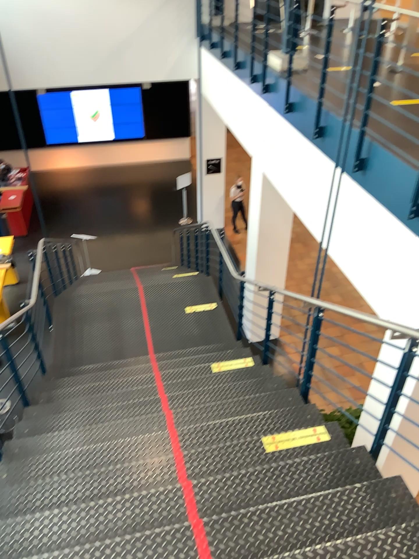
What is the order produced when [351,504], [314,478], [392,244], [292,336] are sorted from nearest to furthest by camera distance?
[351,504] → [314,478] → [392,244] → [292,336]

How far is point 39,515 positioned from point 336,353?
193 cm

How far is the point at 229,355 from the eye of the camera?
4773 mm

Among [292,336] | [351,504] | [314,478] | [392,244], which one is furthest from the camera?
[292,336]

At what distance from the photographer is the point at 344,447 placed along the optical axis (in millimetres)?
2633

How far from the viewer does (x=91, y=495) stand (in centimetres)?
245

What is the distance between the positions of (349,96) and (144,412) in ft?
8.43

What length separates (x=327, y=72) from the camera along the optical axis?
4.40 meters

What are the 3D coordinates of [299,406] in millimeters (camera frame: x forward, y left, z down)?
(3301, -645, 947)

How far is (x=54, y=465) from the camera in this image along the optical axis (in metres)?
2.84

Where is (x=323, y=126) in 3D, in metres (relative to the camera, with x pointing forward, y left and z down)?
(4.66, -1.15, -1.48)

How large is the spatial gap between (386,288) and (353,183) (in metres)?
0.99

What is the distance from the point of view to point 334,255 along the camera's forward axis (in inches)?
189

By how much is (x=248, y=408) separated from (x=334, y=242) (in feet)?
7.16

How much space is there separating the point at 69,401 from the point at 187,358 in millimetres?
1396

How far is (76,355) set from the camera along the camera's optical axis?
4.96 meters

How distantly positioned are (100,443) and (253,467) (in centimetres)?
111

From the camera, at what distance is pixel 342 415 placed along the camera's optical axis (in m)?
2.87

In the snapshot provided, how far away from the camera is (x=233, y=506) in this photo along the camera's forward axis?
2.19m

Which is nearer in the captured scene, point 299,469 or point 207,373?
point 299,469

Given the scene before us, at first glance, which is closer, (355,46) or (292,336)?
(355,46)

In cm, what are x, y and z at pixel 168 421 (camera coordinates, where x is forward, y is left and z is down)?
(249, 22, 80)
